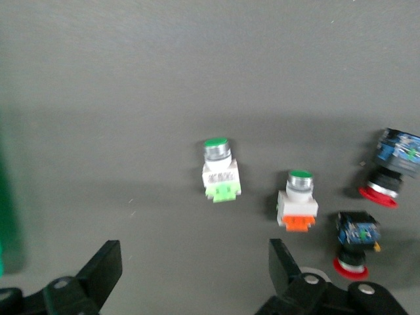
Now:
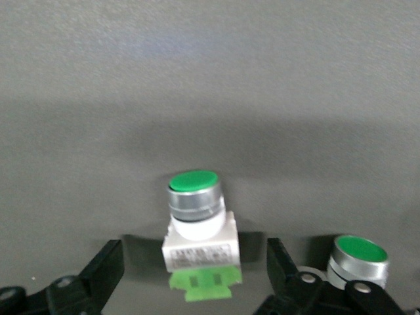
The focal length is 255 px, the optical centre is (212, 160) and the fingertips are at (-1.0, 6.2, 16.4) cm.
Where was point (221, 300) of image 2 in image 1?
[230, 201]
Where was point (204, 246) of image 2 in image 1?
[222, 172]
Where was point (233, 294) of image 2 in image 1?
[236, 197]
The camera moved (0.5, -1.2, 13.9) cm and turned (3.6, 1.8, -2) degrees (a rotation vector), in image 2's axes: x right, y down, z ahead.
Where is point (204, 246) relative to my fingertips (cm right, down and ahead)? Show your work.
Same point in image 1: (222, 172)
Lens distortion: small
Corrected for the turn = (222, 172) rotated by (-3.6, -1.8, 2) degrees = (213, 188)
Shift in y = 188 - 246 = -58 px
Pixels from centre = 188 - 160 = 28 px
Depth = (focal length * move down - pixels from centre * move ahead) / shift = (255 * (-1.2) - 28 * 13.9) / (-58) = (-306 - 389.2) / (-58) = -695.2 / (-58) = 12.0 cm
Right of the camera = (x - centre x) * depth / focal length = (204 - 212) * 12.0 / 255 = -0.4 cm
Down from the camera = (y - centre y) * depth / focal length = (246 - 160) * 12.0 / 255 = 4.0 cm
From the fingertips = (right, down, depth) - fingertips = (-0.4, 4.0, 12.0) - (-1.0, 6.2, 16.4) = (0.6, -2.2, -4.4) cm
Would closing now pinch that exact spot? no
